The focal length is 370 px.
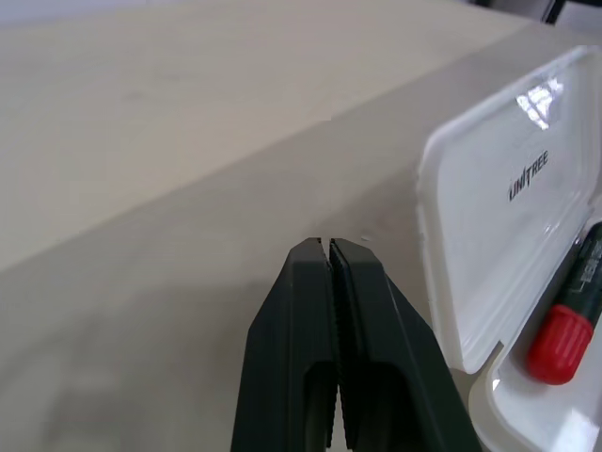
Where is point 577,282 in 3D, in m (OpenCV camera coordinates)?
(0.130, 0.026, 0.172)

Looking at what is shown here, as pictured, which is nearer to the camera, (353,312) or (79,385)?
(353,312)

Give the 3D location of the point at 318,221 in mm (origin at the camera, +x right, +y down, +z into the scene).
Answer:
(10, -3, 204)

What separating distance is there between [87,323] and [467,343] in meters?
0.152

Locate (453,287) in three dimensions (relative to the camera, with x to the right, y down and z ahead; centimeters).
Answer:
(5.8, 2.3, 14.0)

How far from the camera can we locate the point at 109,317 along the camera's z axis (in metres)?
0.152

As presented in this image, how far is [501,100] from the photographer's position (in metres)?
0.140

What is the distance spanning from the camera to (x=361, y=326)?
63mm

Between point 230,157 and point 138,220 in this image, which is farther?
point 230,157

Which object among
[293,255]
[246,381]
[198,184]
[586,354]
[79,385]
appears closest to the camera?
[246,381]

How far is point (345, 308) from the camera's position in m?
0.070

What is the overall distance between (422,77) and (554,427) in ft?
1.081

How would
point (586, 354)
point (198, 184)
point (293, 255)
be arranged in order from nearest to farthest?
point (293, 255) < point (586, 354) < point (198, 184)

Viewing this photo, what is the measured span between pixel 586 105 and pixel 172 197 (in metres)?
0.244

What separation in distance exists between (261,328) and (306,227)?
137 millimetres

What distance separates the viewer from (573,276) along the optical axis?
177mm

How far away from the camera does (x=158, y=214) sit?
7.99 inches

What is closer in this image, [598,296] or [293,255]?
[293,255]

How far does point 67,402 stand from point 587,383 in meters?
0.202

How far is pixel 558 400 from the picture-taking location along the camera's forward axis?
14.7 cm

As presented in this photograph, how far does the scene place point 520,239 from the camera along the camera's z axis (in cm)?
17.5

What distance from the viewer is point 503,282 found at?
0.544 feet

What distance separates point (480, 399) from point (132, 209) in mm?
190
